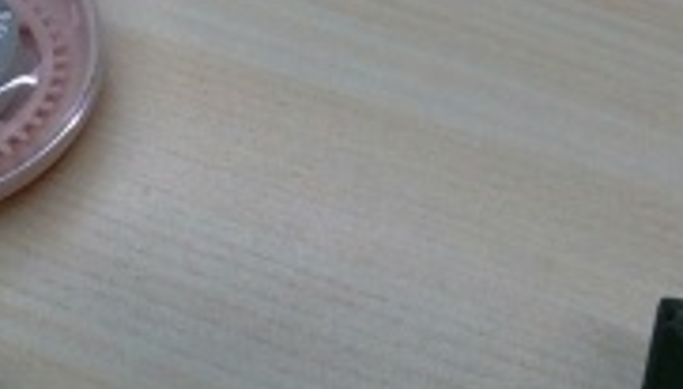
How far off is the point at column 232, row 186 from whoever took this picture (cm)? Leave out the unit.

11.8

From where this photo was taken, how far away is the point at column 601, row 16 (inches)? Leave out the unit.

5.8

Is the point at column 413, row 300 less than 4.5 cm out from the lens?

No

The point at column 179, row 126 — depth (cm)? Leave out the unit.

12.2

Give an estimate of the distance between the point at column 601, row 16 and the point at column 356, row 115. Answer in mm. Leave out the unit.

47

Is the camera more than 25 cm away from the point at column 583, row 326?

No

